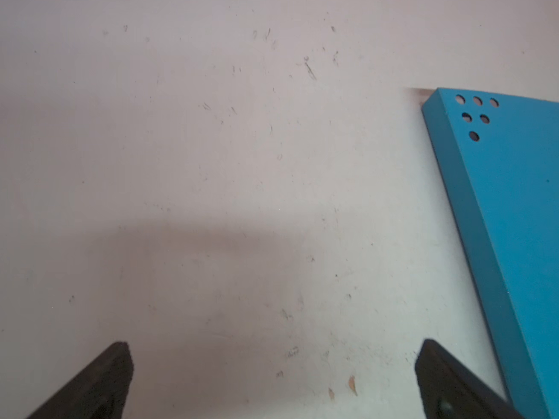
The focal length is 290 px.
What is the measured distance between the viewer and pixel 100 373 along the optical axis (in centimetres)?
7.9

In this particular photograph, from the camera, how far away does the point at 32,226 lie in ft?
0.48

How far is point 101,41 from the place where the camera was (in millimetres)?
194

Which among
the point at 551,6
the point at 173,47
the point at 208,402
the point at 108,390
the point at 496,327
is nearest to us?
the point at 108,390

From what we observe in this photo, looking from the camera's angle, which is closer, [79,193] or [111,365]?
[111,365]

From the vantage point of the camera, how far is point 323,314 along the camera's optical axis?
162mm

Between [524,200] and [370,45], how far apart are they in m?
0.16

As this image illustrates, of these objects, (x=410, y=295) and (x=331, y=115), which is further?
(x=331, y=115)

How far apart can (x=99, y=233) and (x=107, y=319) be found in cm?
4.3

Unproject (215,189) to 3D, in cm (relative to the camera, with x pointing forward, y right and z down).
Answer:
(17.4, -3.9, -1.2)

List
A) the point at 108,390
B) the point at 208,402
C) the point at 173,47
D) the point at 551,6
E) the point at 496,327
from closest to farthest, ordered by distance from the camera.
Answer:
the point at 108,390 → the point at 208,402 → the point at 496,327 → the point at 173,47 → the point at 551,6

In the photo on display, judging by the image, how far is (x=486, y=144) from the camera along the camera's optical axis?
0.20 meters

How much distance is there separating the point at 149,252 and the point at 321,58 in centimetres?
18.7

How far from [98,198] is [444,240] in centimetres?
21.5

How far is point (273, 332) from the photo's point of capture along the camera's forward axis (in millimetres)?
154

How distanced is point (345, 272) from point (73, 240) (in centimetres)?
15.2

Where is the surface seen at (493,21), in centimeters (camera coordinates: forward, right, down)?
(29.4, 21.7, -17.9)

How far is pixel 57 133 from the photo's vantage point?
0.17m

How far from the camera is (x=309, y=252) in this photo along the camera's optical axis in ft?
0.57

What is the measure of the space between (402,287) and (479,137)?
115 millimetres

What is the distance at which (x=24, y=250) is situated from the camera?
0.14 metres

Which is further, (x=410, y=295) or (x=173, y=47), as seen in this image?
(x=173, y=47)

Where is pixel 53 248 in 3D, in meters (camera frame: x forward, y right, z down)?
(0.145, -0.118, 0.019)
